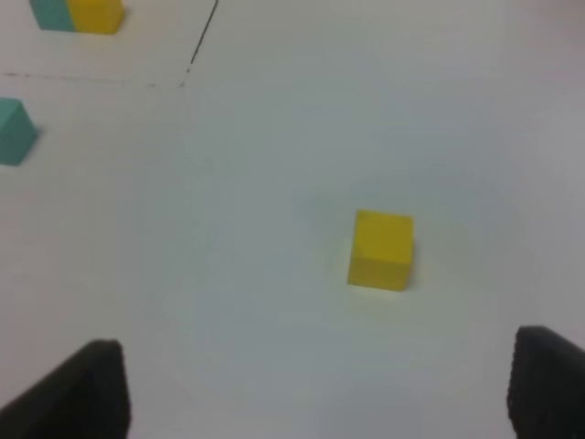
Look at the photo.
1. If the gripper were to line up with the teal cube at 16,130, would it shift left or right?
Hmm, left.
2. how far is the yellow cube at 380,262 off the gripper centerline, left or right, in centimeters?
Looks like 6.3 centimeters to the right.
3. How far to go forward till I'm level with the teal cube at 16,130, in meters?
I'd say 0.357 meters.
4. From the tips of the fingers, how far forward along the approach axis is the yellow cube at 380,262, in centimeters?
23.6 centimeters along the approach axis.
